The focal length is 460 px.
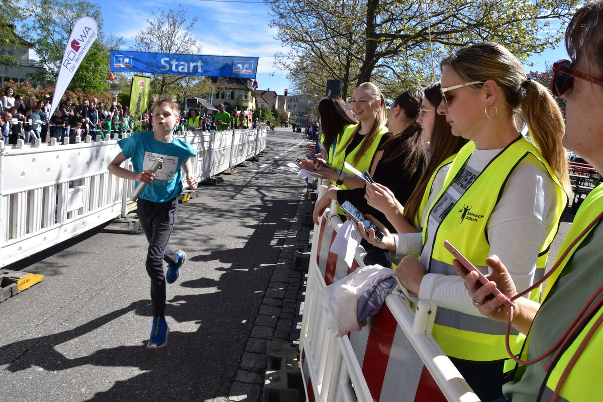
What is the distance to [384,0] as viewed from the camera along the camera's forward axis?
13.7 m

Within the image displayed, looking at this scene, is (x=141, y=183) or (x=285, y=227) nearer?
(x=141, y=183)

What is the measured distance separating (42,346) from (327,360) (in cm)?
245

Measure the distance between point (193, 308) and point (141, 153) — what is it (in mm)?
1626

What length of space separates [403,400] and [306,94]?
43.9m

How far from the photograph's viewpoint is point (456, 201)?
1.74 meters

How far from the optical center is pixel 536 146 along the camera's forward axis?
1.74 metres

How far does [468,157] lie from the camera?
6.30 feet

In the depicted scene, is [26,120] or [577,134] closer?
[577,134]

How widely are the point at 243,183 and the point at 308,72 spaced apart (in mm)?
10076

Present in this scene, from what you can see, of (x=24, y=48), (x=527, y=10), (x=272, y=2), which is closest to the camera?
(x=527, y=10)

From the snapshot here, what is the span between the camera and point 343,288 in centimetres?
194

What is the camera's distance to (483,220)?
158cm

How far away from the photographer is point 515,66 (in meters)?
1.82

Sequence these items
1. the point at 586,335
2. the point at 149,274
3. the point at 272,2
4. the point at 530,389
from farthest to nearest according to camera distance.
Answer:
the point at 272,2, the point at 149,274, the point at 530,389, the point at 586,335

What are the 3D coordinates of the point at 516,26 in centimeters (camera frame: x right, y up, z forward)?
(563, 455, 1212)

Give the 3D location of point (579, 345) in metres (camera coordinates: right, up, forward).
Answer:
(0.54, -0.28, 0.89)

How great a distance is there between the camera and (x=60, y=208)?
5.89 meters

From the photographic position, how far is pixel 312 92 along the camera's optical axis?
1574 inches

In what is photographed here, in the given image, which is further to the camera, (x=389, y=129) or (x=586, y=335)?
(x=389, y=129)

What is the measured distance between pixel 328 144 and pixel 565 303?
4.48m

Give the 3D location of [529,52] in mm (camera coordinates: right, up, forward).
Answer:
(6005, 3926, 12211)

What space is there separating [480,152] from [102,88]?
184ft
